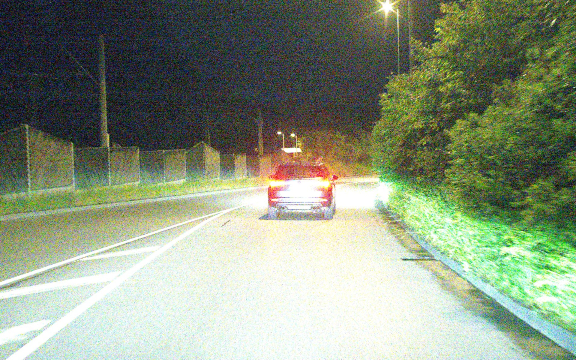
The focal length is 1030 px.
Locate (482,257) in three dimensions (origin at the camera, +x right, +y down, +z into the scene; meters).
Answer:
(2.34, 0.96, 12.25)

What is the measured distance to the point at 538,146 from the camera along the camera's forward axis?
36.8ft

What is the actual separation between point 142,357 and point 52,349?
2.85 feet

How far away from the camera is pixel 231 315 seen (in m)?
10.6

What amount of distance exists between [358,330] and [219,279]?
4.58 meters

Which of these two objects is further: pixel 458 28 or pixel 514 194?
pixel 458 28

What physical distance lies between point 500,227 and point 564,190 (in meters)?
1.16

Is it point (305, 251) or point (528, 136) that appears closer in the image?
point (528, 136)

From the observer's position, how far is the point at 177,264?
16.1m

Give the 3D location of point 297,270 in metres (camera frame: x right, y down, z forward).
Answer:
(0.17, 1.39, 15.30)

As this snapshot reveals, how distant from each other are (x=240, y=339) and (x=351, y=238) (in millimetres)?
13023

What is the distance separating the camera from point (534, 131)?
11.2 metres

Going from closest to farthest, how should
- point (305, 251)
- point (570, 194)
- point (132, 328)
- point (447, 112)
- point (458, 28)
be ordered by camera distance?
1. point (132, 328)
2. point (570, 194)
3. point (305, 251)
4. point (458, 28)
5. point (447, 112)

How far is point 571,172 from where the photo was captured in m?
10.7

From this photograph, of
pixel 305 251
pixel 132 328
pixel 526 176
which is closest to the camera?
pixel 132 328

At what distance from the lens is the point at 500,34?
20.7m

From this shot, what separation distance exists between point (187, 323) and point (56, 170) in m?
24.9

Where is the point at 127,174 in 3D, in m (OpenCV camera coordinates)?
(-6.38, -0.06, 41.40)

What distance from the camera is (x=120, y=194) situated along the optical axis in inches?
1504

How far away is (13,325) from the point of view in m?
9.97

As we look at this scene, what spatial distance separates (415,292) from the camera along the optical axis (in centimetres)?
1261

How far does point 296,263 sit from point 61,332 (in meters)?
7.31

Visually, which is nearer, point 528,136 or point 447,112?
point 528,136
